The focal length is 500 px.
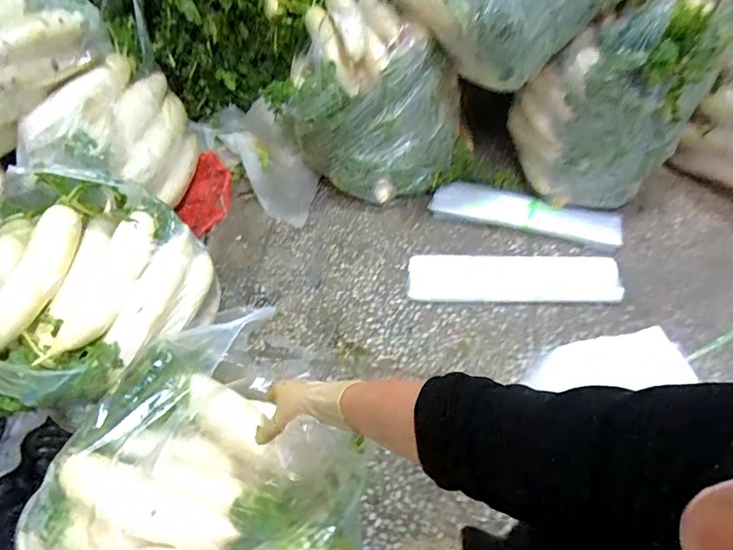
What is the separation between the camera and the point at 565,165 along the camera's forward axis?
103.0 cm

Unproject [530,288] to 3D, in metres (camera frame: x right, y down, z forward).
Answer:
(0.327, 0.028, 1.007)

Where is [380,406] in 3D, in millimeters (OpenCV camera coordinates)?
(16, 146, 557)

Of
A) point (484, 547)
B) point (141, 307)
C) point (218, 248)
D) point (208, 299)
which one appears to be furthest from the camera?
point (218, 248)

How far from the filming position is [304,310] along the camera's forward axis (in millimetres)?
1034

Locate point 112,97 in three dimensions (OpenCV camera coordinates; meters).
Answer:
(-0.524, -0.365, 1.021)

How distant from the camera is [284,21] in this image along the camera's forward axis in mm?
1173

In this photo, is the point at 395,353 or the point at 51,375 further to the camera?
the point at 395,353

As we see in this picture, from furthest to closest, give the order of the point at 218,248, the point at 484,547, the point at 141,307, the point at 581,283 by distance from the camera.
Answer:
1. the point at 218,248
2. the point at 581,283
3. the point at 141,307
4. the point at 484,547

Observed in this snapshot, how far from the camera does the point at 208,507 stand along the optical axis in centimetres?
59.1

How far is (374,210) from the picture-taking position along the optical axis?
116.2cm

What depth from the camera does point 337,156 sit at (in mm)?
1111

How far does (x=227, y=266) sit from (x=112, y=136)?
1.121ft

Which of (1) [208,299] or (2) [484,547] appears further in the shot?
(1) [208,299]

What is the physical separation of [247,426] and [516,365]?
0.493m

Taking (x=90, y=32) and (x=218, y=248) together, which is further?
(x=218, y=248)

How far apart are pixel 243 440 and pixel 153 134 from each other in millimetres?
665

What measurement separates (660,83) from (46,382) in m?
1.032

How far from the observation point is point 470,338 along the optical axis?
97.2 cm

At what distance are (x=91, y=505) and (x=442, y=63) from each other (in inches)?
40.41

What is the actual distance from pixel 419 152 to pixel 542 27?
0.348 m

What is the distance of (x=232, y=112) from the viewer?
1322mm

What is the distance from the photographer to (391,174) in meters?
1.126
